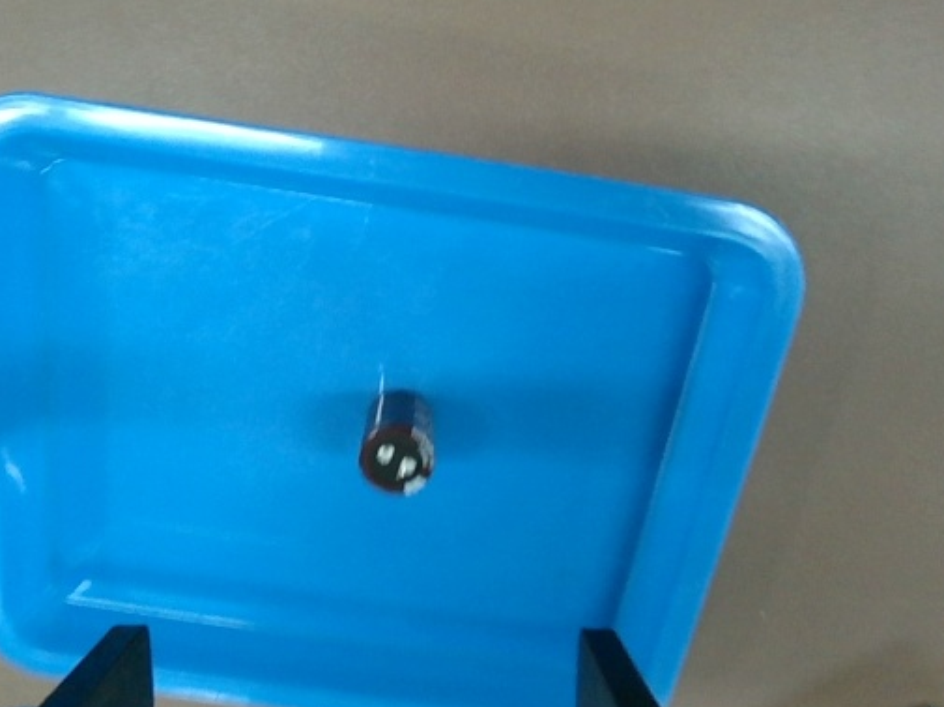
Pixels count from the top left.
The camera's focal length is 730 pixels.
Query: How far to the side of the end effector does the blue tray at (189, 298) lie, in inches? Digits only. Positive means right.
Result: -3.3
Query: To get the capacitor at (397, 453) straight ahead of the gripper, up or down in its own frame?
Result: up
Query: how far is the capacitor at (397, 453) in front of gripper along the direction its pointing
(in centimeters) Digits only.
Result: 11.9
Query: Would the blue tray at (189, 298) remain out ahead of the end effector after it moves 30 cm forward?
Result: no
